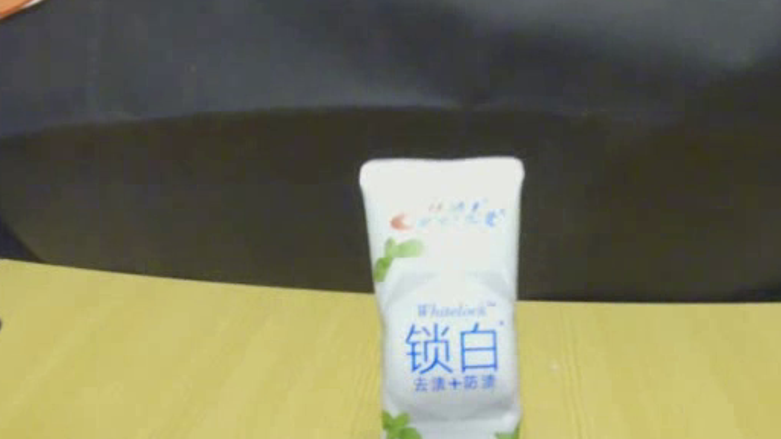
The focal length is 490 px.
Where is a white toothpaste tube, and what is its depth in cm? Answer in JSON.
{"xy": [444, 205], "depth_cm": 11.9}
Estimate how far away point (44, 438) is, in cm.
24.1
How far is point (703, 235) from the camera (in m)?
0.380
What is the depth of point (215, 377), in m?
0.326
